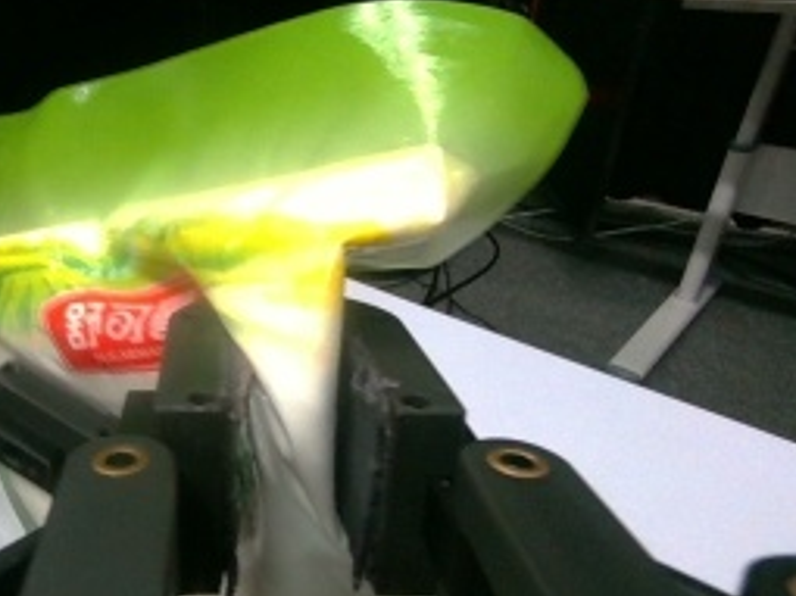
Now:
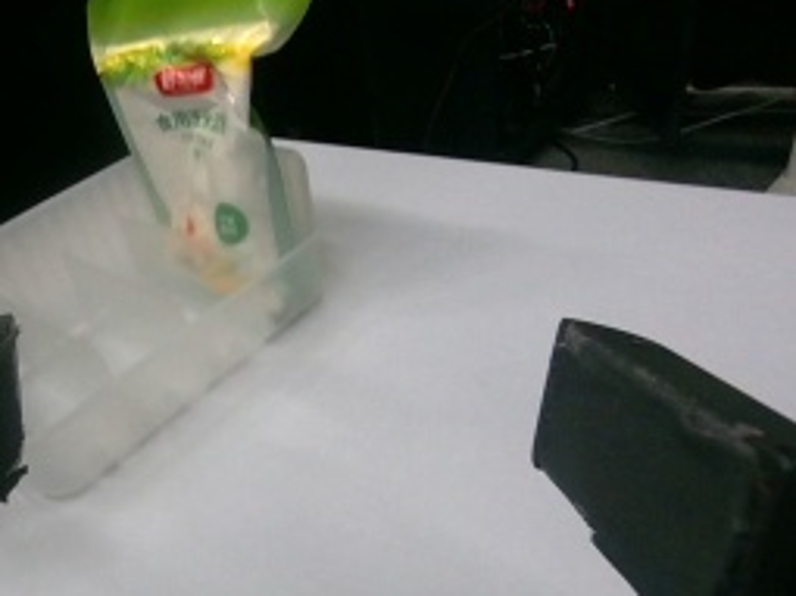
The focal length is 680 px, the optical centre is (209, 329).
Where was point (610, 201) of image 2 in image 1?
[571, 391]
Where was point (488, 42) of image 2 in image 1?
hidden
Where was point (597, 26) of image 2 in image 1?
hidden
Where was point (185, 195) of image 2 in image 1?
hidden
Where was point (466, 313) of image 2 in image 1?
hidden
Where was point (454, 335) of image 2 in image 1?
hidden
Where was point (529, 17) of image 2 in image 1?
hidden
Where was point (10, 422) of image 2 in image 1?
on the gripper
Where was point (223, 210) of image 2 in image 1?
hidden
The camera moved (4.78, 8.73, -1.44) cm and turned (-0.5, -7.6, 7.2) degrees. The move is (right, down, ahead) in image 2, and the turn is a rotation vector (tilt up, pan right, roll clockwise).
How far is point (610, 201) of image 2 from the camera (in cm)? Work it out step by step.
Match in image 1: (571, 391)
Lens distortion: small
With the camera's turn undone = (571, 391) rotated by (0.5, 7.6, -7.2) degrees = (701, 334)
Parallax in y = 334 − 201 = 133 px
Pixels from centre = 334 − 329 = 5 px
Depth = (focal length × move down − pixels from centre × move ahead) ÷ parallax = (680 × 8.73 − 5 × (-1.44)) ÷ 133 = (5936.4 − (-7.2)) ÷ 133 = 5943.6 ÷ 133 = 44.7 cm
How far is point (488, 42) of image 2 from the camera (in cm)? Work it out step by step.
Match in image 1: hidden, so can't triangulate
Depth ≈ 155.9 cm
